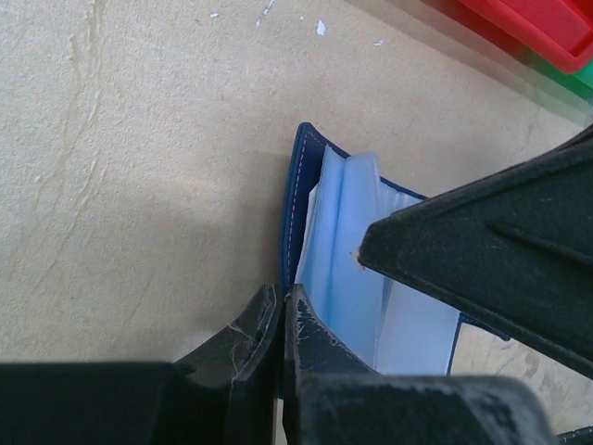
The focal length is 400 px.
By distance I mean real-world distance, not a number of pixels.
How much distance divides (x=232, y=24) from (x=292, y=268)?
0.104 meters

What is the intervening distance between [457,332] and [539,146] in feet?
0.524

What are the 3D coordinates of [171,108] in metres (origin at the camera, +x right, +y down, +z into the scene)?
(-0.048, -0.044, 0.155)

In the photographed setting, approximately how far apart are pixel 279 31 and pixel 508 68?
0.590ft

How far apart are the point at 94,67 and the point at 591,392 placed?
0.454m

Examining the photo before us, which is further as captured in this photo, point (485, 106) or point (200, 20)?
point (485, 106)

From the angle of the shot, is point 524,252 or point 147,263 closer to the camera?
point 524,252

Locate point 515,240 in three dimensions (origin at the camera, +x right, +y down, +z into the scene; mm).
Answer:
(55, 5, 98)

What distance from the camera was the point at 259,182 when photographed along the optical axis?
0.176 m

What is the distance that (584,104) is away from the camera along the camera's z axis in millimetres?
328

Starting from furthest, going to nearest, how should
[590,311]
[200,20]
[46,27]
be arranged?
[200,20]
[46,27]
[590,311]

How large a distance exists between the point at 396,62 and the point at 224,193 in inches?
4.82

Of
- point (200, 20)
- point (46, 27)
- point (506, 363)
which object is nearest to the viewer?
point (46, 27)

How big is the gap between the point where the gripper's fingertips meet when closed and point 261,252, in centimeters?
3.4

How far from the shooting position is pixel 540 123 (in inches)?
11.56

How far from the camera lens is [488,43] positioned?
0.844 ft

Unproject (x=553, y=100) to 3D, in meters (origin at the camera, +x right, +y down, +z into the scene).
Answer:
(0.199, -0.094, 0.302)

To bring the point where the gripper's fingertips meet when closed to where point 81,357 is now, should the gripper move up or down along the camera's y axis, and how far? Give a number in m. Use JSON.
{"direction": "down", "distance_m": 0.022}

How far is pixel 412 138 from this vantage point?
223 millimetres

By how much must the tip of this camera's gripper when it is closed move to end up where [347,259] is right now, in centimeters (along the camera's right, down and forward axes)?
(2.6, -1.1, 1.5)

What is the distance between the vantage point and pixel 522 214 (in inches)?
3.84

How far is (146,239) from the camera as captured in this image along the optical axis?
0.152m

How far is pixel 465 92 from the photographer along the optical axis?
0.247m

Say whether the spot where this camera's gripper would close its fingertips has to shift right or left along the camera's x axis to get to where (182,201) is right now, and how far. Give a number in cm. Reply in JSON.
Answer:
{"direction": "left", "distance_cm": 4.1}

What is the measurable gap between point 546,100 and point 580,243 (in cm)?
25.8

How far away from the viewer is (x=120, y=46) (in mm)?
145

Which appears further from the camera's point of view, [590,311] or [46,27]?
[46,27]
